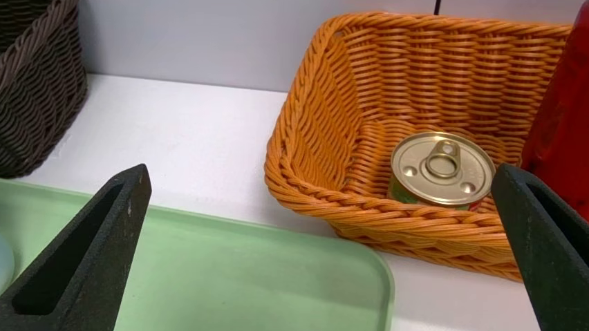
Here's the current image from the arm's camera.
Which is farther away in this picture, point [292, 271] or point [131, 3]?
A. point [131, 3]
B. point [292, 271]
A
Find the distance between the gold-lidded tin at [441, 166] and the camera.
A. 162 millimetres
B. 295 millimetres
B
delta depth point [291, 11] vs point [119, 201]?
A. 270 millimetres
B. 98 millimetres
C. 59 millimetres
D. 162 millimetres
A
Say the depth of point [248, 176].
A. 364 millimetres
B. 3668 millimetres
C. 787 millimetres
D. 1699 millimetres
A
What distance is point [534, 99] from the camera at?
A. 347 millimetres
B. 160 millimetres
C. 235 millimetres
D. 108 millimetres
A
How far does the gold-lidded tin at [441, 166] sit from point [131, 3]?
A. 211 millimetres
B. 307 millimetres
B
